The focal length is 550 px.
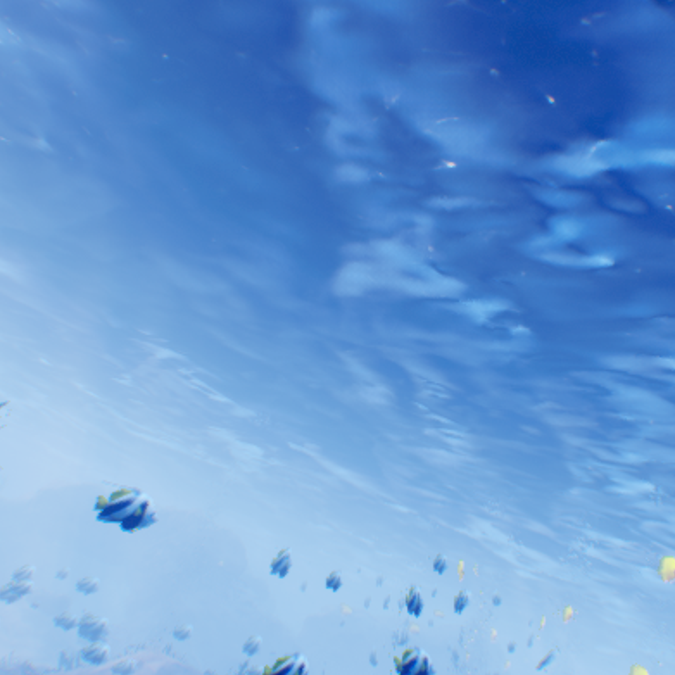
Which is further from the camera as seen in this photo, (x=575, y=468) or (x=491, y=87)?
(x=575, y=468)

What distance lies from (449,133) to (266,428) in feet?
66.2

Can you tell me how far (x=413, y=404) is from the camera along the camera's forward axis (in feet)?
58.7

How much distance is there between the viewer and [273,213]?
12.3 metres

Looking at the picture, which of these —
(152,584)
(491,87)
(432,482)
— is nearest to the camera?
(491,87)

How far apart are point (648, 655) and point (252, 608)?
30111mm

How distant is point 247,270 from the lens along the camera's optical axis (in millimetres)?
14851

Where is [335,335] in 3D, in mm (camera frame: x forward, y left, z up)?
(15987, -30, 43)

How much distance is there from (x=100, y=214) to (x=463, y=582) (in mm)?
38497

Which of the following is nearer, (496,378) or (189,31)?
(189,31)

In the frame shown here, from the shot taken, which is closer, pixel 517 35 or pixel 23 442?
pixel 517 35

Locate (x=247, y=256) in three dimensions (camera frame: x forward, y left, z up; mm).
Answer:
(14269, 2175, 2035)

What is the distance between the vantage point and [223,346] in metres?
20.0

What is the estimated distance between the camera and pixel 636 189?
8027mm

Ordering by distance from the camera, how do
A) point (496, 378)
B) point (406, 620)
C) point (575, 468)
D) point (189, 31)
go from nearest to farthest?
point (189, 31) → point (496, 378) → point (575, 468) → point (406, 620)

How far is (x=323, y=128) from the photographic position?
970 centimetres

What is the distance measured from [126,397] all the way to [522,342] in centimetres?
2506

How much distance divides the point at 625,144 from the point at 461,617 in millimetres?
64860

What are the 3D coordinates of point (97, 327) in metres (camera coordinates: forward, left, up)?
(23.47, 9.48, 0.40)

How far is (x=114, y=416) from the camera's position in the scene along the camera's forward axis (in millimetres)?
37423

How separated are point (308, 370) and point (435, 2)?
43.1 feet

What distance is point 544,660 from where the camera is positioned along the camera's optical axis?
9881 mm

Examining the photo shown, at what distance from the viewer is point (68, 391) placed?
35958mm
